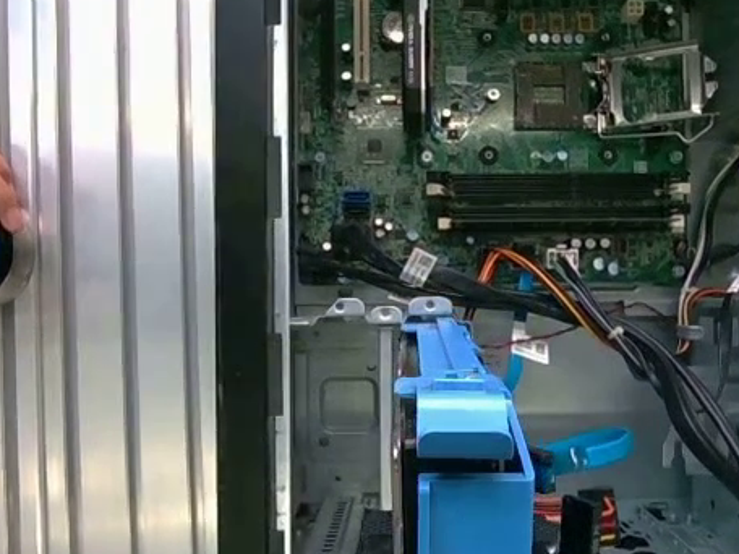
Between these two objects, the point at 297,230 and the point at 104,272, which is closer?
the point at 297,230

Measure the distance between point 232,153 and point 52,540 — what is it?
1.045 ft

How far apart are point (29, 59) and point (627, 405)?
454 millimetres

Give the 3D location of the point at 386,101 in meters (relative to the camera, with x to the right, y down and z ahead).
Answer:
(0.011, -0.109, 0.403)

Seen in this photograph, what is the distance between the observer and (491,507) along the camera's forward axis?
0.351ft

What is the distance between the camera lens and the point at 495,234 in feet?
1.279

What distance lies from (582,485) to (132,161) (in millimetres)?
362

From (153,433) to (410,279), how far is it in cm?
21.0

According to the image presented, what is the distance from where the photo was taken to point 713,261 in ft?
1.297

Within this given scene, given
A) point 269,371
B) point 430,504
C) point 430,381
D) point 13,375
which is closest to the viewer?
point 430,504

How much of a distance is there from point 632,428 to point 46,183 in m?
0.415

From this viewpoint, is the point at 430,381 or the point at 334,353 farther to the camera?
the point at 334,353

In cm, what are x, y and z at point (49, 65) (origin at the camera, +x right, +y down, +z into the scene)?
(-21.0, -13.9, 43.8)

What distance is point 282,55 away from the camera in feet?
0.843

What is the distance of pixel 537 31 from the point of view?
0.401 meters

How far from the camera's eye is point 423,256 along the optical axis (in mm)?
325

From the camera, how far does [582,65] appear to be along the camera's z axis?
0.398 metres

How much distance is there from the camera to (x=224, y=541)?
241 millimetres

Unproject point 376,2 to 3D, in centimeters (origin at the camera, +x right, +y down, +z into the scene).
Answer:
(0.5, -17.2, 40.6)

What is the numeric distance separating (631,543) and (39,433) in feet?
1.229

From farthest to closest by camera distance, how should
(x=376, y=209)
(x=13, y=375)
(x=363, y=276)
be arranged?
(x=13, y=375) → (x=376, y=209) → (x=363, y=276)

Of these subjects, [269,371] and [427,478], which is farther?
[269,371]

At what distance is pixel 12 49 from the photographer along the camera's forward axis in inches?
17.33
